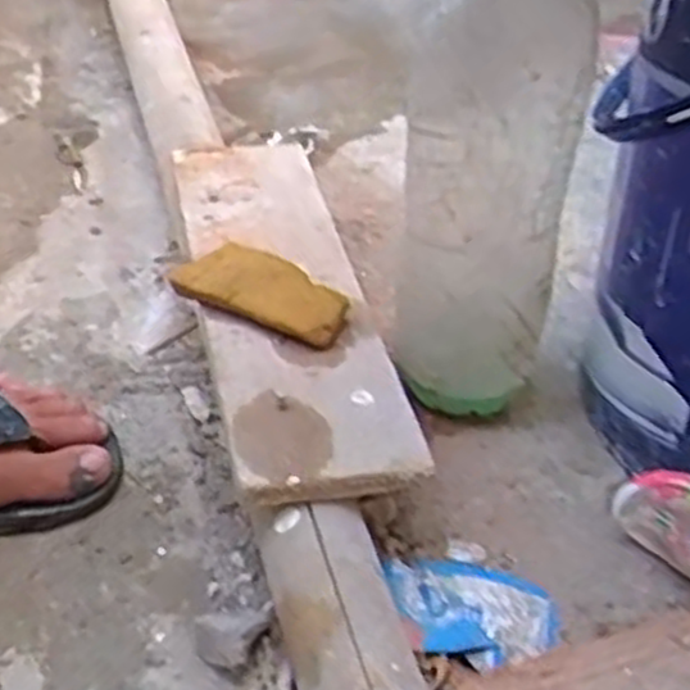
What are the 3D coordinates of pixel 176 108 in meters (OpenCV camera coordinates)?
(-0.139, -0.195, 0.797)

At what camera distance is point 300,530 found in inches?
18.40

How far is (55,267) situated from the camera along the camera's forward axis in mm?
742

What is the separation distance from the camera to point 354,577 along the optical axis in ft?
1.477

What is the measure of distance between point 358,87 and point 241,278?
0.480m

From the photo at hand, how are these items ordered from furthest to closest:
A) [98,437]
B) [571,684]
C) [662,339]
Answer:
[98,437] > [662,339] > [571,684]

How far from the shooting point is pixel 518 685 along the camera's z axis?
0.411m

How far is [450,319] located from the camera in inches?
22.08

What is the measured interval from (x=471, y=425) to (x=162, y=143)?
34.7 cm

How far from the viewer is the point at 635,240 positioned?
510mm

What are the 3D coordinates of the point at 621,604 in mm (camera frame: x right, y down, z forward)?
(145, 136, 496)

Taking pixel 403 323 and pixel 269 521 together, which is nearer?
pixel 269 521

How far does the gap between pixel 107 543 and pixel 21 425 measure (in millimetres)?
84

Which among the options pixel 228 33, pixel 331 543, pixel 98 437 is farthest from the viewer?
pixel 228 33

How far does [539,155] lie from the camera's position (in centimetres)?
52.2

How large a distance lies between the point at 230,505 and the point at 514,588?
0.544ft

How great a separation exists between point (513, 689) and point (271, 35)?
85.0cm

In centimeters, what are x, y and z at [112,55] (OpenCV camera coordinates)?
(-24.6, -30.5, 101.9)

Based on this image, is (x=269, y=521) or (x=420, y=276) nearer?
(x=269, y=521)

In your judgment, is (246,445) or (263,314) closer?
(246,445)

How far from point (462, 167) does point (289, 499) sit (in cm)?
19.7

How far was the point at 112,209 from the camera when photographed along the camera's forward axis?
80.2cm

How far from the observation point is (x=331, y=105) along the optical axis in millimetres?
941
